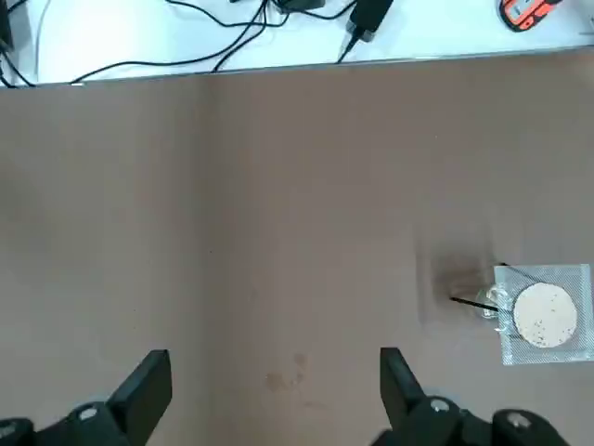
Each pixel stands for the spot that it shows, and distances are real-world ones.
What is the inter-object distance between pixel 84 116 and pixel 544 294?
0.747 meters

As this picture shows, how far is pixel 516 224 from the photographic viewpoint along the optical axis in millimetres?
595

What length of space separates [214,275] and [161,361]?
46.5 cm

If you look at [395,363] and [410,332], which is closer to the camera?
[395,363]

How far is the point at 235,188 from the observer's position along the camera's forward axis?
59.6 centimetres

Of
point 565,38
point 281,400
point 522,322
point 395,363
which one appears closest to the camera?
point 395,363

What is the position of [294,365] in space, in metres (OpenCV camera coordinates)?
(-0.006, 0.227, 0.577)

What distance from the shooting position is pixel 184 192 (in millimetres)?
595

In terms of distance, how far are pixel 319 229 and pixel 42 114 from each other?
0.506 m

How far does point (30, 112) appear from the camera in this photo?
60.2 centimetres

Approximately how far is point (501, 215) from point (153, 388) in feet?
2.026

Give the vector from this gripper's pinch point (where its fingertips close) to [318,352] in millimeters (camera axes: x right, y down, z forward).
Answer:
(42, 152, 423)

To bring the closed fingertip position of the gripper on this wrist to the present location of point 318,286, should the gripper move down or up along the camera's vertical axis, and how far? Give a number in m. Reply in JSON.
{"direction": "down", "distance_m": 0.047}

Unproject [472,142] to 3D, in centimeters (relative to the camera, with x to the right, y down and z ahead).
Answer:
(29.5, -13.8, 60.4)

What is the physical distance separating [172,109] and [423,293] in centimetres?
51.9

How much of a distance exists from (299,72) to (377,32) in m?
0.156

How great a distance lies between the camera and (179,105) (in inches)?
23.81

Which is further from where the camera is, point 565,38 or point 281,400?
point 565,38

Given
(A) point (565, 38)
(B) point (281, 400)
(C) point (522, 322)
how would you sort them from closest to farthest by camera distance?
(C) point (522, 322) → (B) point (281, 400) → (A) point (565, 38)

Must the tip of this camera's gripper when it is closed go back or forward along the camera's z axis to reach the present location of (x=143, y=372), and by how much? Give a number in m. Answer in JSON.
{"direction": "back", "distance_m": 0.036}

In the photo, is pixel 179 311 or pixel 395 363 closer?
pixel 395 363

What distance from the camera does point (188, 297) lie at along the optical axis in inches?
22.95

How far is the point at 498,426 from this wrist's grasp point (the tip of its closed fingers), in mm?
88

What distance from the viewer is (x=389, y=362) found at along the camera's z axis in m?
0.125

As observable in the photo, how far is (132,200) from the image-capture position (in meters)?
0.593

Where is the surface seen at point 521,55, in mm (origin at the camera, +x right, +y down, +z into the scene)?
(385, -292, 615)

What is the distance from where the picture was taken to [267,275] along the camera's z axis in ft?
1.924
